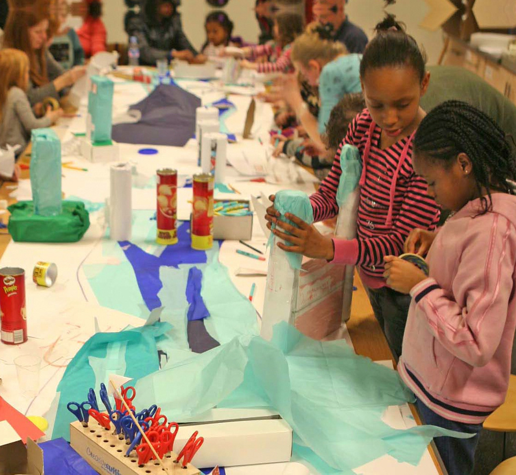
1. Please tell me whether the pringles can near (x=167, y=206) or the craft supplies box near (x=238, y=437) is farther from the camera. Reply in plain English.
Between the pringles can near (x=167, y=206) and the craft supplies box near (x=238, y=437), the greater distance from the camera belongs to the pringles can.
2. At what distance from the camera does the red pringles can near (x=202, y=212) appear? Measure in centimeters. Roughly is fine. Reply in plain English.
The red pringles can near (x=202, y=212) is at a depth of 326 centimeters.
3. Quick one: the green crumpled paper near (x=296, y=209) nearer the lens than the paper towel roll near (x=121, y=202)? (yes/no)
Yes.
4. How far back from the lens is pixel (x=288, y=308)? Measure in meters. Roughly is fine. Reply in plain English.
Pixel (x=288, y=308) lies at roughly 2.66 meters from the camera.
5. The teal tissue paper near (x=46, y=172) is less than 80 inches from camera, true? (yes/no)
No.
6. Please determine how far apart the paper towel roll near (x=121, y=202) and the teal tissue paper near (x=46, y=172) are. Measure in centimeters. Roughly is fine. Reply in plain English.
Measured point to point, the paper towel roll near (x=121, y=202) and the teal tissue paper near (x=46, y=172) are 25 centimeters apart.
